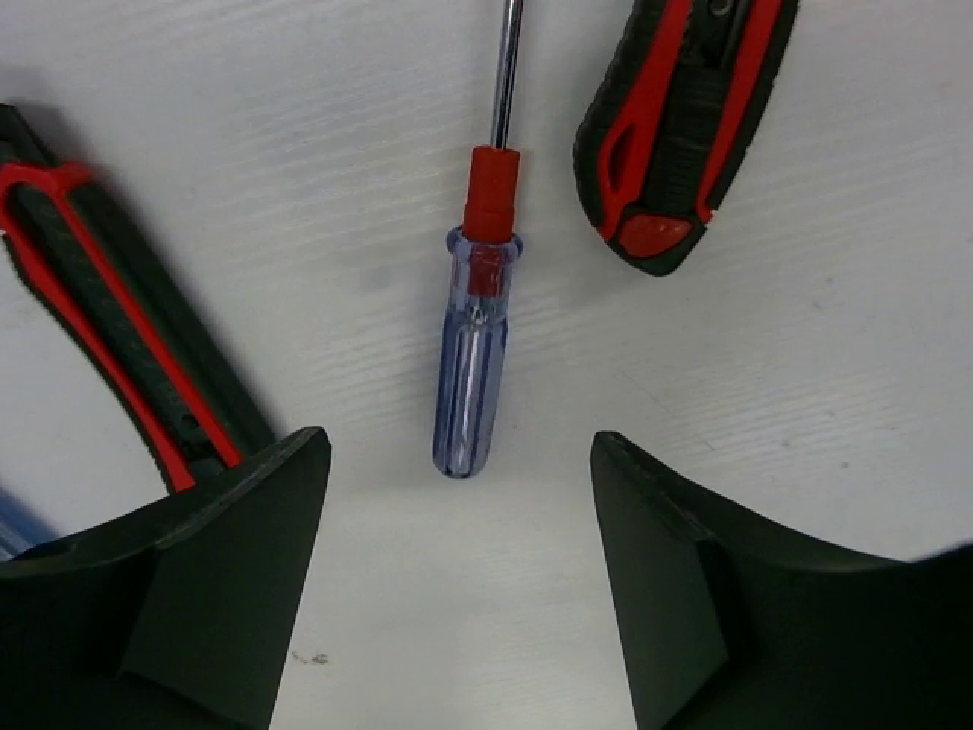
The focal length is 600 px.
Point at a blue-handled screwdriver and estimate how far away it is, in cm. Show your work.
Position in the image: (484, 247)
Opposite edges: (449, 236), (520, 241)
Span in the image = sqrt((520 - 449)^2 + (241 - 236)^2) = 71 px
True span ≈ 1.9 cm
Distance from the camera = focal length * true span / span in the image = 600 * 1.9 / 71 = 16.1 cm
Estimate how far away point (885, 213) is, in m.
0.161
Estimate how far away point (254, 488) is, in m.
0.102
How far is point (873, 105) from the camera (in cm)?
14.8
